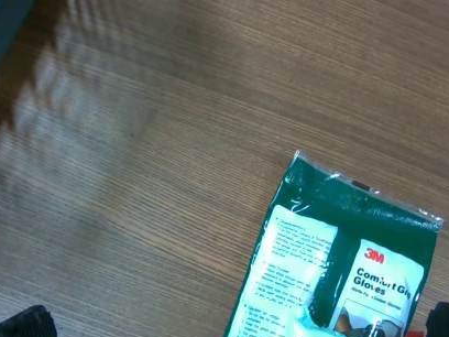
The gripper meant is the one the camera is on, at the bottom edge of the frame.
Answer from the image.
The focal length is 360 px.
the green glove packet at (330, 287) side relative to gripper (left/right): Right.
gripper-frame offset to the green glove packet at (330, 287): 6.6 cm to the right / 10.4 cm down / 13.9 cm forward.
